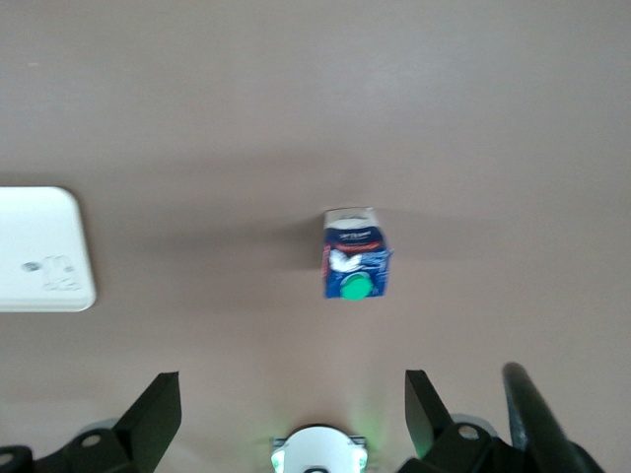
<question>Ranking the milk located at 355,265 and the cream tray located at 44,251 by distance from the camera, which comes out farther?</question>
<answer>cream tray</answer>
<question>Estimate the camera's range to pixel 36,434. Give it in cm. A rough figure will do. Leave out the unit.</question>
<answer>78</answer>
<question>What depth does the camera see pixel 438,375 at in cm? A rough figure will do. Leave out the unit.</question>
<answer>71</answer>
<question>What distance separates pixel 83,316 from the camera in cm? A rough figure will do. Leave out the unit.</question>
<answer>69</answer>
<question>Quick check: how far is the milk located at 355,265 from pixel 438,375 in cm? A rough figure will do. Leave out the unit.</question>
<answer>41</answer>
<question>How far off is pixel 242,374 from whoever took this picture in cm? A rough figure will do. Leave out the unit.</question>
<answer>72</answer>
